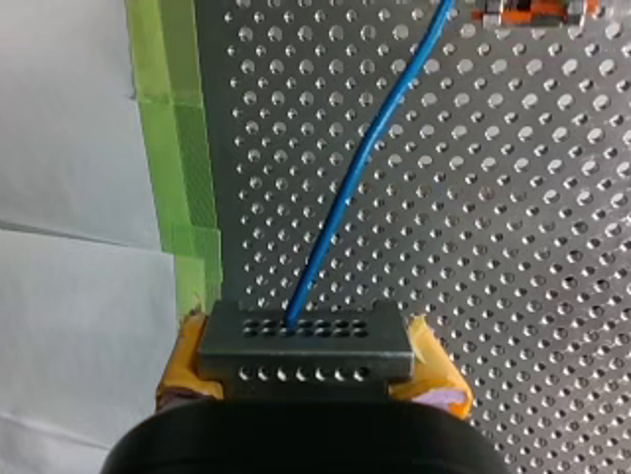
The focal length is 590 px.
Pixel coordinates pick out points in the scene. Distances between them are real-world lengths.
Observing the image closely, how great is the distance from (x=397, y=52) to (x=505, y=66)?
0.066 meters

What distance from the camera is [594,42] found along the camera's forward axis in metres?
0.351

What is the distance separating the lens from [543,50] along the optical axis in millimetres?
357

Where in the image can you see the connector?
(531, 12)

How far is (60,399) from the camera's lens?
0.592 meters

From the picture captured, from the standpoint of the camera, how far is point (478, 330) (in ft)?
1.444

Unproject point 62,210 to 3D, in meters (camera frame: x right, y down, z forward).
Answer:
(-0.208, -0.022, 0.484)

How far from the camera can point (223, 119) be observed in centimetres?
41.7

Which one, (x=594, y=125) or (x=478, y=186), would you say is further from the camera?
(x=478, y=186)

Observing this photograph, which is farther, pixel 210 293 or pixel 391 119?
pixel 210 293

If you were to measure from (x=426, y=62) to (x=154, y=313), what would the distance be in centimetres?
29.9

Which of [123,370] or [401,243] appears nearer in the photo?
[401,243]

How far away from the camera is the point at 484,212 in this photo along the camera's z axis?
40.3 centimetres

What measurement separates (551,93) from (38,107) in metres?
0.361

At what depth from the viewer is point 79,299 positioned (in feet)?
1.709

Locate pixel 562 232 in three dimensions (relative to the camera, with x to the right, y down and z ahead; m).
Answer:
(0.162, -0.003, 0.397)

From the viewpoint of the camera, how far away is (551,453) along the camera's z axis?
1.549 feet

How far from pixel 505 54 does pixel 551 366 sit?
8.84 inches
